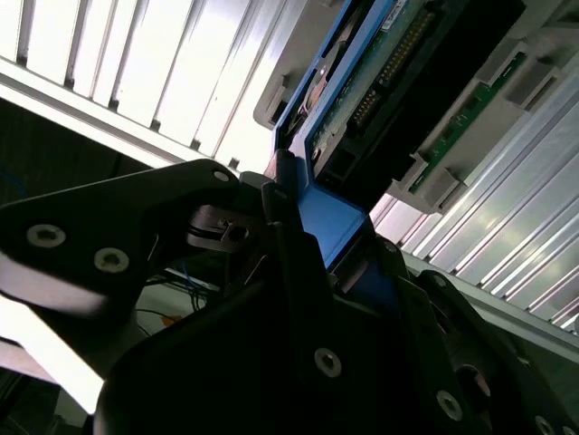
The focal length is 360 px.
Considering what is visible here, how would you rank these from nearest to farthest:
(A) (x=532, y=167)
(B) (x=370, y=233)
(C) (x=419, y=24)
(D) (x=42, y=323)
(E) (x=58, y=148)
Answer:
(D) (x=42, y=323), (C) (x=419, y=24), (B) (x=370, y=233), (A) (x=532, y=167), (E) (x=58, y=148)

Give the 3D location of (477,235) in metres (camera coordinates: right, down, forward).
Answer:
(0.203, 0.021, 0.383)

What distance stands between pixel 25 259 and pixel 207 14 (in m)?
0.279

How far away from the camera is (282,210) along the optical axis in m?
0.108

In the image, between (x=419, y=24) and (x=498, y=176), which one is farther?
(x=498, y=176)

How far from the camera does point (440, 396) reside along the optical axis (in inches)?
2.73

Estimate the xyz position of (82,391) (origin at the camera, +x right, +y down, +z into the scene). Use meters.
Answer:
(-0.038, 0.032, 0.066)

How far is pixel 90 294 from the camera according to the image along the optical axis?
63 mm

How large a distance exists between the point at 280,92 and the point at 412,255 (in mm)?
230

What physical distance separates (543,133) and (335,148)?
11.88 inches

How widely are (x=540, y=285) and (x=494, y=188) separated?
0.156m

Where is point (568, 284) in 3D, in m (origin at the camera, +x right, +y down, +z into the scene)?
(0.329, 0.081, 0.416)

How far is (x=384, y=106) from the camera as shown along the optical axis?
0.115 metres

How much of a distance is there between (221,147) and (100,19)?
0.140 meters

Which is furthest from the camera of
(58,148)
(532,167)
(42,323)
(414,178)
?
(58,148)

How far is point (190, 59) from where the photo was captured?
0.989ft

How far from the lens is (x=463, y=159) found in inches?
13.05

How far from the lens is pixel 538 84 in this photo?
27.7 cm

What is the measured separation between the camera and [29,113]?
3.784ft

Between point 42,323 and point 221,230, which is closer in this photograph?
point 42,323

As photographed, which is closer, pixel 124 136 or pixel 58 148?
pixel 124 136

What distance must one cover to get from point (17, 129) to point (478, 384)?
1.484 m

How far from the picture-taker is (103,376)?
61 millimetres
